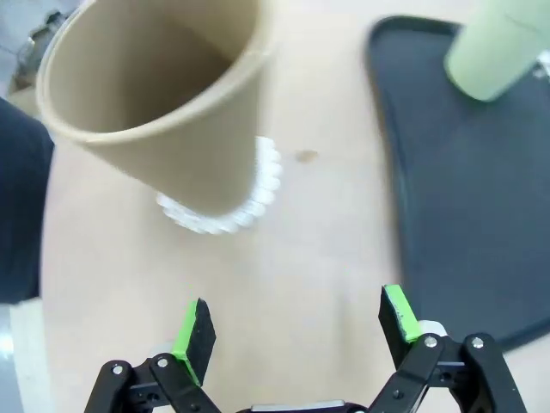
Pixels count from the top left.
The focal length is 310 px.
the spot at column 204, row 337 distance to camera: 119 millimeters
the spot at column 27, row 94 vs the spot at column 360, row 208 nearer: the spot at column 360, row 208
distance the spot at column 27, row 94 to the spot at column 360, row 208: 1661 millimeters
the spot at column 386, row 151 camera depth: 241 millimeters
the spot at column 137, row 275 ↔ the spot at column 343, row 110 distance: 215 millimeters
